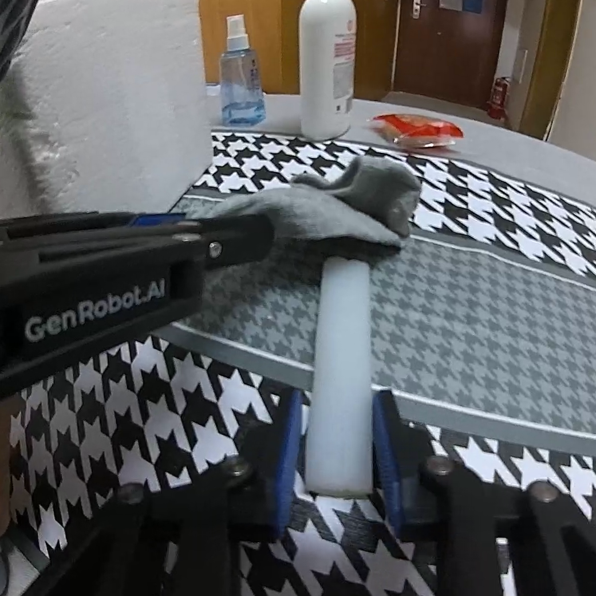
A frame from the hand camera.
the pale white foam stick or the houndstooth mat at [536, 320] farther away: houndstooth mat
Distance (the pale white foam stick at [343, 355], the houndstooth mat) (inches): 4
